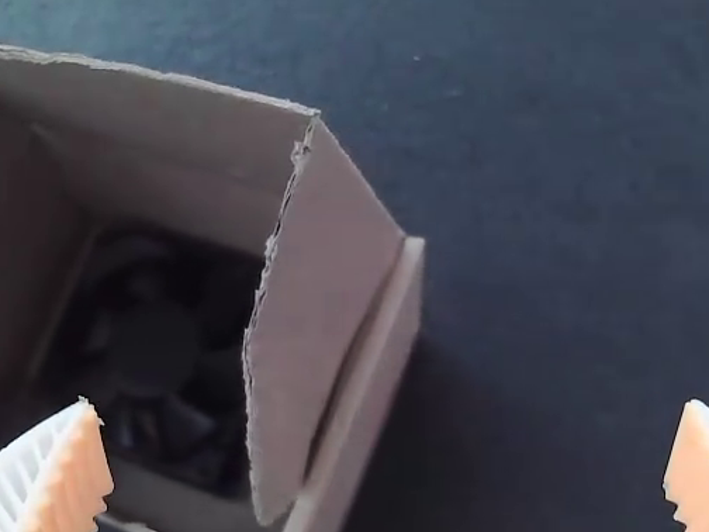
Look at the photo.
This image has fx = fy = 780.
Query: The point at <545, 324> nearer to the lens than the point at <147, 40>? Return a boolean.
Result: true
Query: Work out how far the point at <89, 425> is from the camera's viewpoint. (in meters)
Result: 0.13
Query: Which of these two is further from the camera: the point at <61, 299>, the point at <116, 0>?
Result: point at <116, 0>
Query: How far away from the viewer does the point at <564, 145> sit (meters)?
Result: 0.37
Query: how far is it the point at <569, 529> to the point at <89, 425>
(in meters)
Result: 0.23
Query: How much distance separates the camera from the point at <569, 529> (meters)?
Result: 0.29
